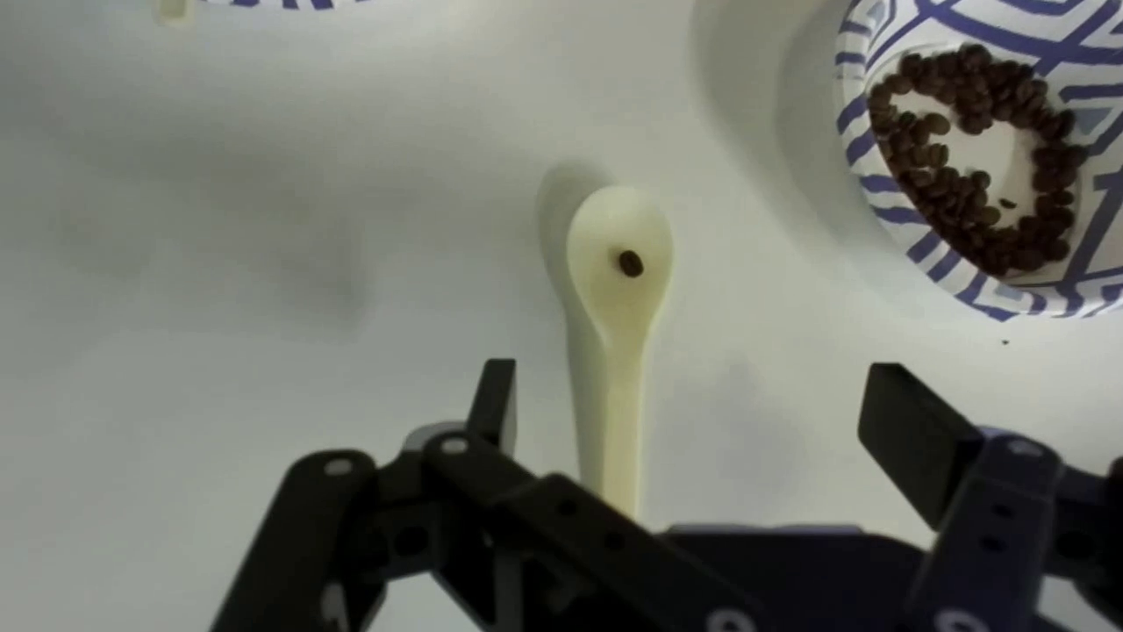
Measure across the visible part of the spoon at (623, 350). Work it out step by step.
Real span ≈ 10.2 cm
Edge pixels: (594, 167), (642, 464)
Span in pixels = sqrt((642 - 594)^2 + (464 - 167)^2) = 301 px
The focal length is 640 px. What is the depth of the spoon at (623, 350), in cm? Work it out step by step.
Depth = focal length * real span / span in pixels = 640 * 10.2 / 301 = 21.7 cm
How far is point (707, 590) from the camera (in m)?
0.073
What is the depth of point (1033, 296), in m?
0.210
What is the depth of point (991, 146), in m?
0.265
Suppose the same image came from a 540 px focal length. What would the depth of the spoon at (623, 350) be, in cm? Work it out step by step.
Depth = focal length * real span / span in pixels = 540 * 10.2 / 301 = 18.3 cm
